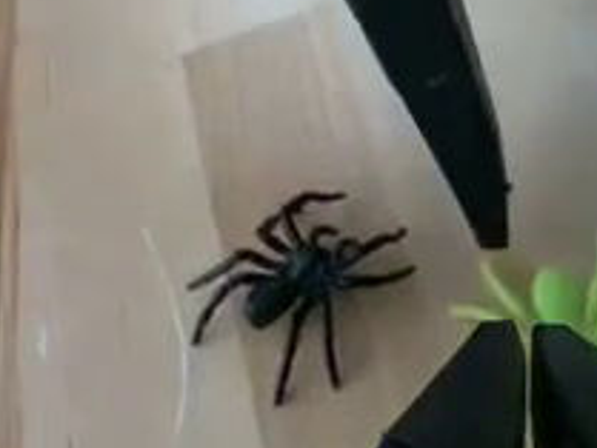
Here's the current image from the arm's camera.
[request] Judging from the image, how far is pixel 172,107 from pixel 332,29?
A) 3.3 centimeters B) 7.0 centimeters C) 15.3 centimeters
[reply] A
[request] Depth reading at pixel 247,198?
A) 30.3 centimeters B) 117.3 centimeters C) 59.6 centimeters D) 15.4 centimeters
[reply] D
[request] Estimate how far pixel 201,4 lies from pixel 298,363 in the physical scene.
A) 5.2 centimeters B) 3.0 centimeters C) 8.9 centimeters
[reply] C
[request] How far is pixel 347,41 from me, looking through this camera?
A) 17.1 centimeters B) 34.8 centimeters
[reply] A
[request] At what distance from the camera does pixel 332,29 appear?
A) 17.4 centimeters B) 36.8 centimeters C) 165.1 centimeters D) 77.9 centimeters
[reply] A
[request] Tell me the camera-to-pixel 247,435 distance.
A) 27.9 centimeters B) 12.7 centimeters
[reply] B
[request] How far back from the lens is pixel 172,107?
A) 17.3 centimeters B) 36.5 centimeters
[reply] A
